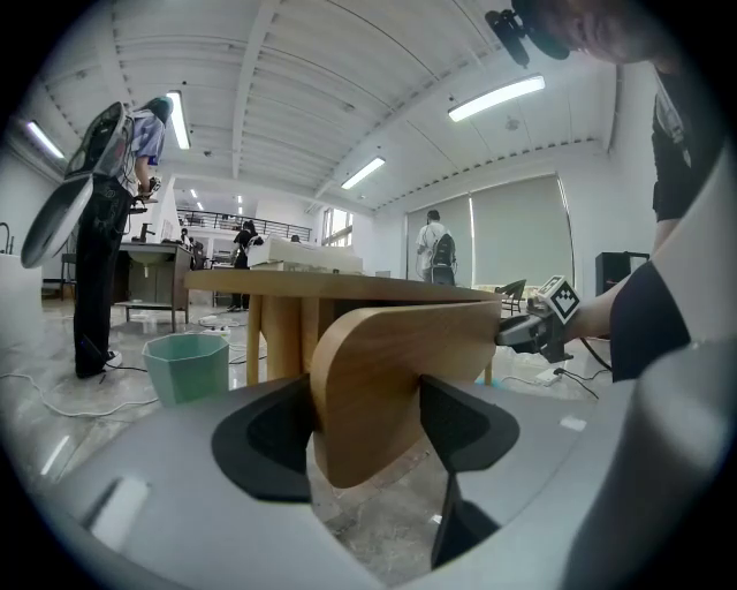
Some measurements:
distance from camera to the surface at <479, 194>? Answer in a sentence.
The distance from the camera to the surface at <479, 194> comes out to 9.6 feet.
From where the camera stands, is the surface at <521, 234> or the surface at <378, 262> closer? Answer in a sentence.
Depth-wise, of the surface at <521, 234> and the surface at <378, 262>, the nearer is the surface at <521, 234>.
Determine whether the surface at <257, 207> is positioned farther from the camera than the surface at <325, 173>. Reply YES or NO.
YES
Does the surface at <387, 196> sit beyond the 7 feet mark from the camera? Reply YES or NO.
YES
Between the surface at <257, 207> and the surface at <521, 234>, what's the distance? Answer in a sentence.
The segment joining the surface at <257, 207> and the surface at <521, 234> has a length of 33.2 feet.
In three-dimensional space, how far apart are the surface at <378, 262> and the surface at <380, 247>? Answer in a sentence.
The surface at <378, 262> and the surface at <380, 247> sit about 1.5 feet from each other.
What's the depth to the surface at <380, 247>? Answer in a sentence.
Along the camera's viewing axis, the surface at <380, 247> is 16.4 feet out.
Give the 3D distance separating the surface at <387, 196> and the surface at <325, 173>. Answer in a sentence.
The vector from the surface at <387, 196> to the surface at <325, 173> has a length of 5.7 feet.
